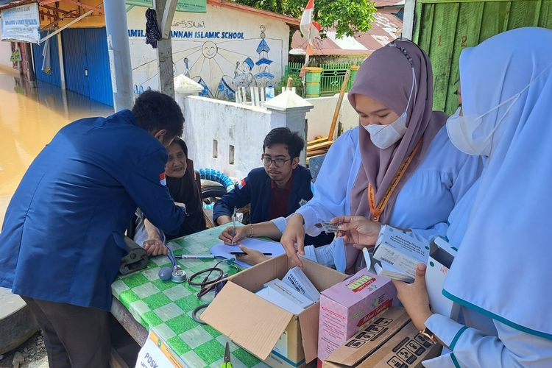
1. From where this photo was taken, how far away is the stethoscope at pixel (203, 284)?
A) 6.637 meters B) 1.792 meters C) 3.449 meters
B
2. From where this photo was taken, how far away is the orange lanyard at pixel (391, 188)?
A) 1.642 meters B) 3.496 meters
A
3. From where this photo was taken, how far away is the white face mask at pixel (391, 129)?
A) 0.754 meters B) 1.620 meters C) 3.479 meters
B
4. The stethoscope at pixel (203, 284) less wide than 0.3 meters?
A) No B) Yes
B
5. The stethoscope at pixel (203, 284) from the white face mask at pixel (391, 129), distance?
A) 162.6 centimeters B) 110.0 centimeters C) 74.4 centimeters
C
